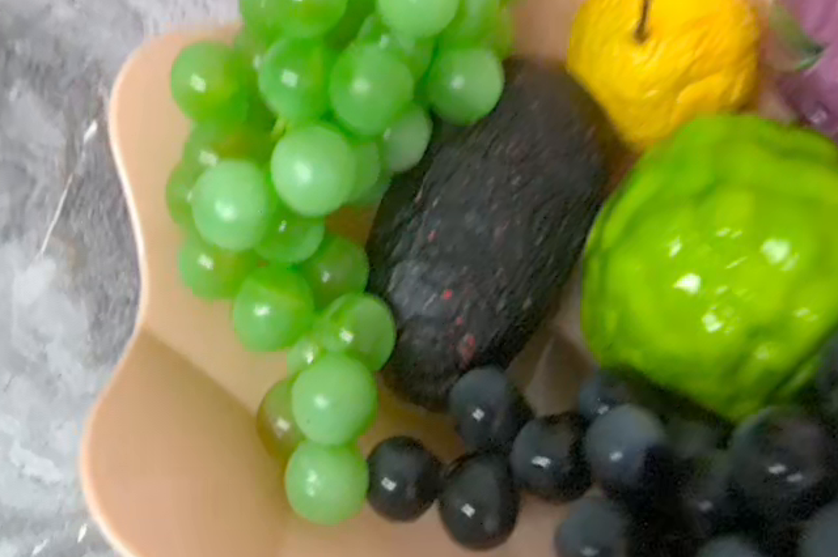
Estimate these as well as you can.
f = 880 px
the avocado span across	0.046 m
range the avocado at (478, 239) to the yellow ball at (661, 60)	0.061 m
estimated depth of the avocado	0.209 m
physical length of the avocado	0.072 m
